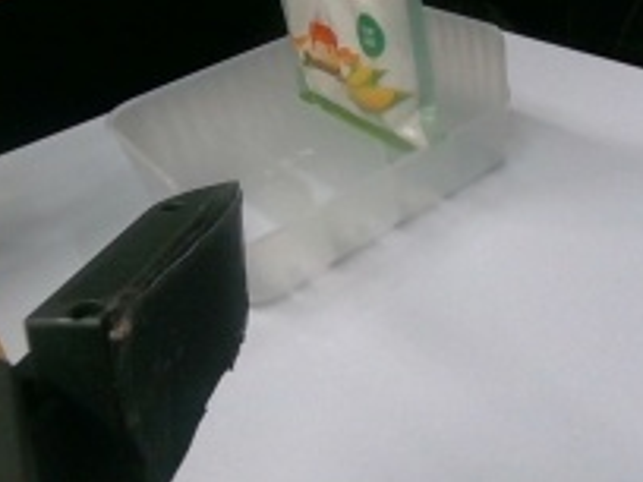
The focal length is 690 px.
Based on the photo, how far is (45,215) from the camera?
21.61 inches

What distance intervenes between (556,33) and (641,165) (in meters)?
1.46

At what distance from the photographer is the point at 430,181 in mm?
430

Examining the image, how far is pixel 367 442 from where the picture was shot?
1.047ft

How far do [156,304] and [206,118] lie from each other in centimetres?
42.6

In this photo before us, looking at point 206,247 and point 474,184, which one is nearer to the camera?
point 206,247

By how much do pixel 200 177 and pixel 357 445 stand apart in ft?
0.81

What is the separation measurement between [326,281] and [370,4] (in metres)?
0.17

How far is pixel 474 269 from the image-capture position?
15.44 inches

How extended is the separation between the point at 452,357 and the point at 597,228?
0.13m

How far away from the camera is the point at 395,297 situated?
0.39 m

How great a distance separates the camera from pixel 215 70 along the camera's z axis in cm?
47.6

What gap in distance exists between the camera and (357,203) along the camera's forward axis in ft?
1.32

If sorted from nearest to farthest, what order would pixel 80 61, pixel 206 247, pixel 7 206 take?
pixel 206 247
pixel 7 206
pixel 80 61

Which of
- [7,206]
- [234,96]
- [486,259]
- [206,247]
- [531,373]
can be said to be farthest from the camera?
[7,206]

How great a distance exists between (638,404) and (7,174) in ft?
1.76

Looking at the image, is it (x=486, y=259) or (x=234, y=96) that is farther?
(x=234, y=96)

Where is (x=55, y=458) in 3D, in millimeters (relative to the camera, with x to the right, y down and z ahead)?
(-24, 20, 70)

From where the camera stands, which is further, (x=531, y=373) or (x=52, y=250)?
(x=52, y=250)

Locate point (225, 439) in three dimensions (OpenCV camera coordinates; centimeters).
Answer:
(-4.3, 9.3, 34.1)

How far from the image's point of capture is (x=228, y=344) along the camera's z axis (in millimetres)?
90

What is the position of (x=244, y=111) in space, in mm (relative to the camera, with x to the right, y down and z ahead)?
(-53, -92, 495)

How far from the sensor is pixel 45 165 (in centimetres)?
62.3
